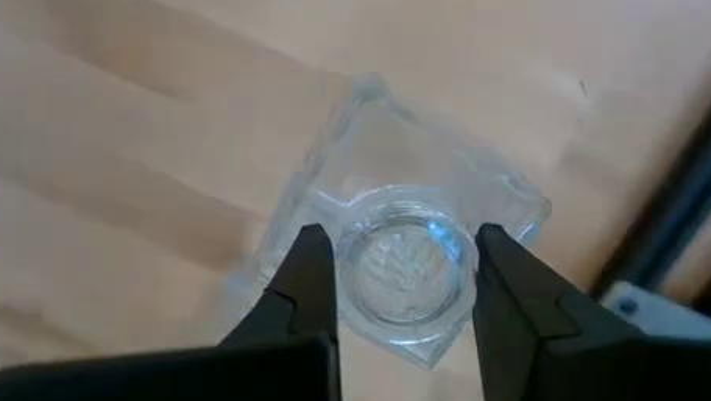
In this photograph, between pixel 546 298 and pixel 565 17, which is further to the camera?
pixel 565 17

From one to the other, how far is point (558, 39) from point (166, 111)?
223 millimetres

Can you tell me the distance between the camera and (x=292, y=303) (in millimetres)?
76

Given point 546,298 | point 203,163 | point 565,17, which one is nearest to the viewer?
point 546,298

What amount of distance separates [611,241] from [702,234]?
47 mm

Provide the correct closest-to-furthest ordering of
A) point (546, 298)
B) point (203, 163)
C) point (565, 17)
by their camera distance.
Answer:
point (546, 298), point (565, 17), point (203, 163)

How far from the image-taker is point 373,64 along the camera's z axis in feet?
0.896

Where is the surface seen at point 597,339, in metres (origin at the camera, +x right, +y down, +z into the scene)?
(0.030, 0.017, 0.064)

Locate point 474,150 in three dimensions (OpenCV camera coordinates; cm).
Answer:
(6.7, -2.8, 28.2)

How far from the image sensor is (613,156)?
0.274m

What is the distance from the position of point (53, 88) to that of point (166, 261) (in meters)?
0.126

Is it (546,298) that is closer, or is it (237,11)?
(546,298)

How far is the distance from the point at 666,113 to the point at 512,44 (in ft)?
0.293

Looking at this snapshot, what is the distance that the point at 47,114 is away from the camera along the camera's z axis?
0.306 m

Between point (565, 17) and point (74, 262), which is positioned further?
point (74, 262)

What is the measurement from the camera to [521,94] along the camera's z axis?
0.269 metres

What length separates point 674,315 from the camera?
27.9 cm

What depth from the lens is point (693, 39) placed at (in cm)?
25.0

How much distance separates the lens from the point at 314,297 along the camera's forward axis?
0.256 ft

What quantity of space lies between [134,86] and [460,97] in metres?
0.189

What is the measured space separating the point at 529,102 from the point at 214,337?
0.251m

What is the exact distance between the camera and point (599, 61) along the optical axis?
10.20 inches

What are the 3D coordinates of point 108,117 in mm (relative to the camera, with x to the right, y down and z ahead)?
(-150, -50, 302)
